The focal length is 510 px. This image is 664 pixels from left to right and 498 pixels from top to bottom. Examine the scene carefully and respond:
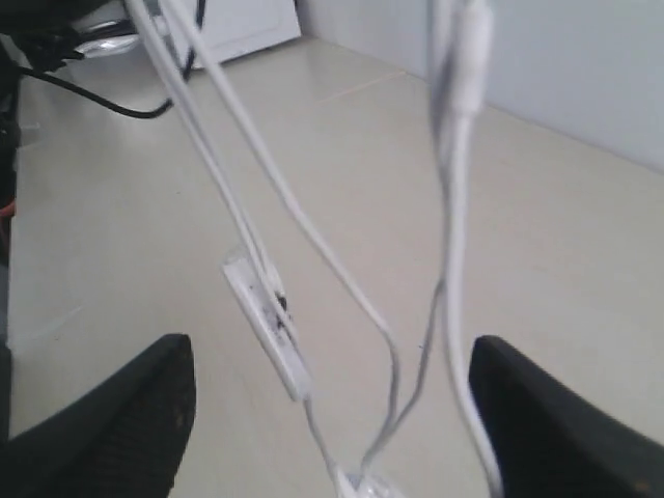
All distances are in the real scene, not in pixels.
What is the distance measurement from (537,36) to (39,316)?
681mm

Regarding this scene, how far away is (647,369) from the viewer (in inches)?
15.43

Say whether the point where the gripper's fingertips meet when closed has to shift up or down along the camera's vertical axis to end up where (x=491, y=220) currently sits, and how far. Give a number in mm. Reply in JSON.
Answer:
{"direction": "up", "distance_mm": 44}

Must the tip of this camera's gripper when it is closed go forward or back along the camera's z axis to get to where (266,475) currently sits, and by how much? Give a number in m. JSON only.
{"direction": "forward", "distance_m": 0.251}

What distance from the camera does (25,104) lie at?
125.0 cm

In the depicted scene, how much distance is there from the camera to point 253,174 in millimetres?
742

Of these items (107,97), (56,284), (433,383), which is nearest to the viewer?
(433,383)

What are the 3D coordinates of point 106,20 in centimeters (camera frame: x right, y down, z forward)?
(-65.3, -61.1, 150.5)

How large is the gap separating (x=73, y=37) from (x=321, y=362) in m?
1.399

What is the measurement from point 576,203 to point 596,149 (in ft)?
0.402

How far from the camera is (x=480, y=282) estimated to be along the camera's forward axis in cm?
49.3

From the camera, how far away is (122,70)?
4.388ft

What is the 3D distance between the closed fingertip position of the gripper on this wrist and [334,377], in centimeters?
32.3

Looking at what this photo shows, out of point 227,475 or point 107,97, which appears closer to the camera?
point 227,475

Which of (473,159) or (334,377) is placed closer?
(334,377)

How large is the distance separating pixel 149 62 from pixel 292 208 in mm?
937

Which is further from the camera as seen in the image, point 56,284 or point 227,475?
point 56,284

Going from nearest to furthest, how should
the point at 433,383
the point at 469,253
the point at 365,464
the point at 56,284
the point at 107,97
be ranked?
the point at 365,464
the point at 433,383
the point at 469,253
the point at 56,284
the point at 107,97

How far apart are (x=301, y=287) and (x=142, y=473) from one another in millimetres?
435

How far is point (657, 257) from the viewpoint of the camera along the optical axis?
484 millimetres

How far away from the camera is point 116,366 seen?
484 mm

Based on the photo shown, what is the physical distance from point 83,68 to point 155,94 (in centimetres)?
44.0

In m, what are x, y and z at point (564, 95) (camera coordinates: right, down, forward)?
(0.299, -0.171, 0.658)

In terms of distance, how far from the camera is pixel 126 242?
660 millimetres

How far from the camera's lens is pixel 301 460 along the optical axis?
37.6cm

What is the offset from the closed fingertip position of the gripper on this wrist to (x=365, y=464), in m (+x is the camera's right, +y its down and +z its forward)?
(0.023, 0.130, 0.240)

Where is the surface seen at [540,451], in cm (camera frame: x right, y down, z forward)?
(3.5, 3.7, 8.6)
